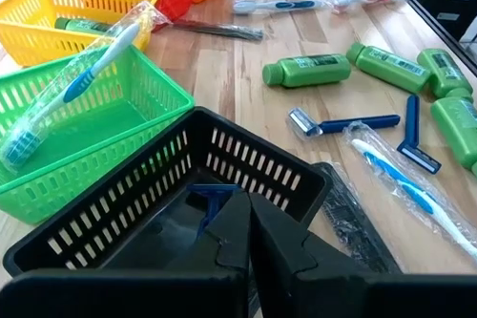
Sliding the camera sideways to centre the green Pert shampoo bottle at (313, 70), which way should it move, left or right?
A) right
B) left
A) right
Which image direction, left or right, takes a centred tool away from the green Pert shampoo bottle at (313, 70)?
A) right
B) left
B) left
